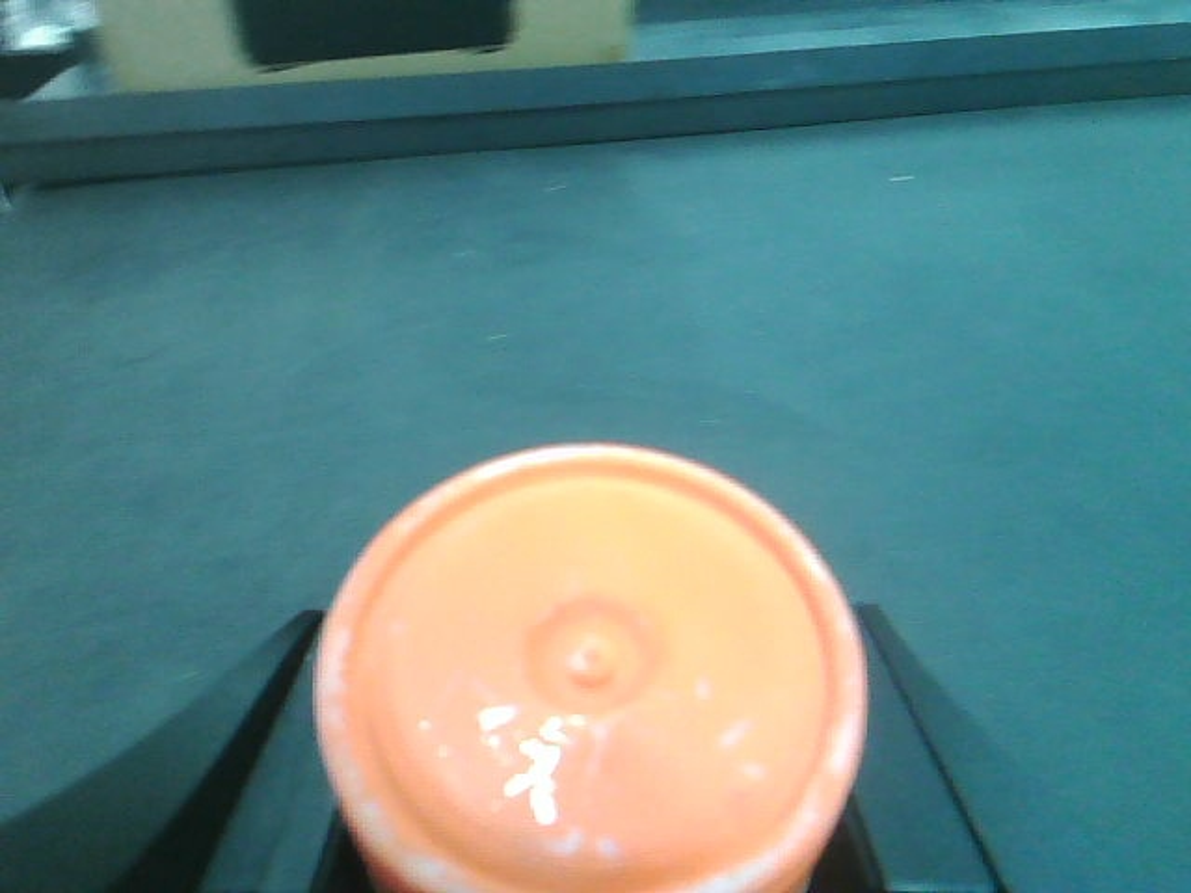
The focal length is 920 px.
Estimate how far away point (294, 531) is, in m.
0.54
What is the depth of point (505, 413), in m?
0.61
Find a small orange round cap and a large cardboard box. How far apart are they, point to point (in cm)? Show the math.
Small orange round cap: at (588, 687), depth ≈ 8.5 cm
Large cardboard box: at (162, 45), depth ≈ 77.7 cm
Offset across the image ≈ 48.5 cm
Depth offset = 77.7 - 8.5 = 69.2 cm
Distance = √(offset across the image² + depth offset²) = √(48.5² + 69.2²) = 84.5 cm
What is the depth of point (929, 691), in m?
0.10
